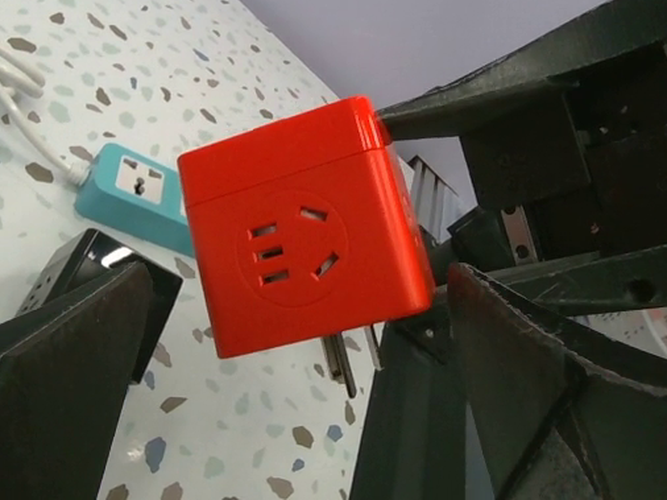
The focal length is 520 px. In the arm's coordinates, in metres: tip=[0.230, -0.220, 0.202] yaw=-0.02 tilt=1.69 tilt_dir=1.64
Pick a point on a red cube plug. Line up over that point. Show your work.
Red cube plug: at (309, 246)
Where the gripper would land: (296, 272)
Offset right in the picture ≈ -0.008 m (measured parallel to the ground, though from here the point appears right of the landing spot)
Offset up in the picture ≈ -0.005 m (measured parallel to the ground, though from here the point appears above the landing spot)
Picture right, in the arm's axes = (cos(yaw), sin(yaw)) = (cos(-0.02), sin(-0.02)) = (1.000, -0.020)
Picture up, in the arm's axes = (-sin(yaw), cos(yaw)) = (0.020, 1.000)
Move = offset right · picture right + offset up · picture up = -0.008 · (1.000, -0.020) + (-0.005) · (0.020, 1.000) = (-0.008, -0.005) m
Goal = tip + move = (0.230, -0.220) + (-0.008, -0.005) = (0.222, -0.225) m
Distance to move = √((-0.008)² + (-0.005)²) = 0.009 m
Already lined up (within 0.02 m)? 0.009 < 0.02, so yes
